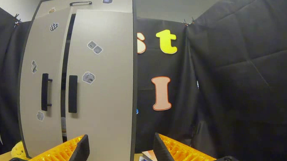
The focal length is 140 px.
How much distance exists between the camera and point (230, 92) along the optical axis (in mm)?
754

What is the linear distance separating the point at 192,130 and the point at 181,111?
23.7cm

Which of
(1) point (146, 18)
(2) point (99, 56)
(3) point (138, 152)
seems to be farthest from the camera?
(1) point (146, 18)

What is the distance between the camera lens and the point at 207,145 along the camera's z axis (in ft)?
3.060

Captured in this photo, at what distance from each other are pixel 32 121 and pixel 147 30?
3.980 feet

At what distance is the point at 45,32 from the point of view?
445 millimetres

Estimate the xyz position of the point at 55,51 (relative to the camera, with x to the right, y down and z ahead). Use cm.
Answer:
(-34.3, -13.4, 44.1)

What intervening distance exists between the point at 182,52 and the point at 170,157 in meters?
1.276

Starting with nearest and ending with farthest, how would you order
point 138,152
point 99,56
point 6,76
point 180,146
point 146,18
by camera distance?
point 180,146 → point 99,56 → point 6,76 → point 138,152 → point 146,18

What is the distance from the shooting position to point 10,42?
0.662 metres

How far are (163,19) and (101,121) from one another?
4.281 ft

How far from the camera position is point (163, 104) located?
3.713 ft

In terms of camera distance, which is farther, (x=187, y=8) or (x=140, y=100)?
(x=187, y=8)

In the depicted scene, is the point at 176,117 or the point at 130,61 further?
the point at 176,117

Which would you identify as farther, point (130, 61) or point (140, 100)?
point (140, 100)

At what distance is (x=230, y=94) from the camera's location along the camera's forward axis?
754mm

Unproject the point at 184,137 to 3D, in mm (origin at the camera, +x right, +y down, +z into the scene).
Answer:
(388, 585, 1099)

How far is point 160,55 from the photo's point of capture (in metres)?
1.191

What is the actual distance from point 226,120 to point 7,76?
1.657 metres

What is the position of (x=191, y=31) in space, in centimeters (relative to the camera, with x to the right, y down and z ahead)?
(49.3, -53.9, 122.0)

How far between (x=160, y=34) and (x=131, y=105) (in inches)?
37.82

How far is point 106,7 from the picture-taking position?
0.547m

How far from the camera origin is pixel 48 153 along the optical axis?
7.8cm
